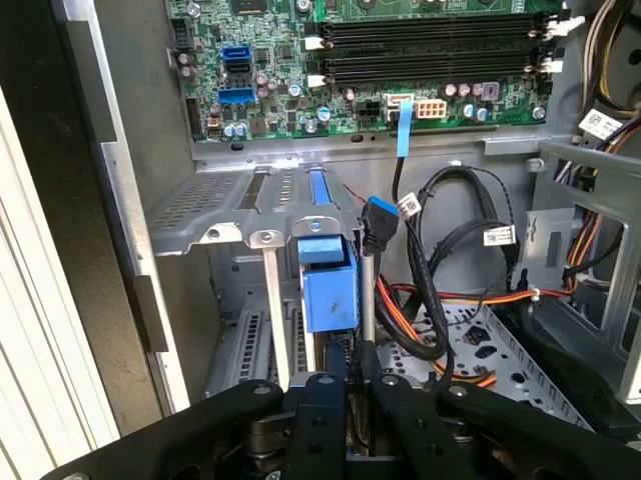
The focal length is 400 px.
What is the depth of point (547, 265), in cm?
27.4
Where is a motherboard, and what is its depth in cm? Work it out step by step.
Position in the image: (270, 69)
Opposite edges: (177, 71), (556, 71)
Span in the image = 556 - 177 = 379 px
Actual span ≈ 23.9 cm
Depth = focal length · actual span / span in the image = 400 · 23.9 / 379 = 25.2 cm
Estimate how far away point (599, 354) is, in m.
0.23
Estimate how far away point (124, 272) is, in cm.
13.2
